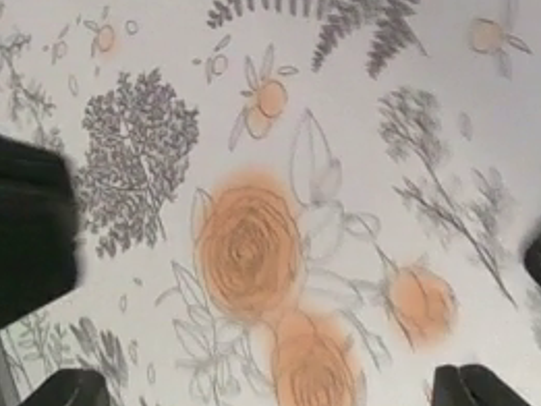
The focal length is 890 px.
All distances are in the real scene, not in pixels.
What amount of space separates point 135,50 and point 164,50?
0.047 feet

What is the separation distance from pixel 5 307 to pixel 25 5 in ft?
0.79

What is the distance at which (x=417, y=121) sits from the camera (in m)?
0.22

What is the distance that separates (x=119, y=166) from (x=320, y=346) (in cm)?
9.8

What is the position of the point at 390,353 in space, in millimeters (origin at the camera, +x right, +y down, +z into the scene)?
(29, 36, 223)

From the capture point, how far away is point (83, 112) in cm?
30.8

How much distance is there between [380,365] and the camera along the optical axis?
0.737ft

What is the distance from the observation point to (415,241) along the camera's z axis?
219 millimetres

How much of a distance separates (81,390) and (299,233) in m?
0.16

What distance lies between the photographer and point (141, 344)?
0.929ft

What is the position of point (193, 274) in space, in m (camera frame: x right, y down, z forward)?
(-0.023, 0.021, 0.270)

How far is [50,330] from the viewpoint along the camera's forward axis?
1.035 ft

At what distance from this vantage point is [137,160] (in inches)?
11.34

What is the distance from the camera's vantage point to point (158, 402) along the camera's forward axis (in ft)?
0.91

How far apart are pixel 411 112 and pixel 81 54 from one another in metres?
0.14

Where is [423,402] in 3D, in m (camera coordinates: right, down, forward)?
(0.036, 0.046, 0.216)

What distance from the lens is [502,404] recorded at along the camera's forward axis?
0.269 ft
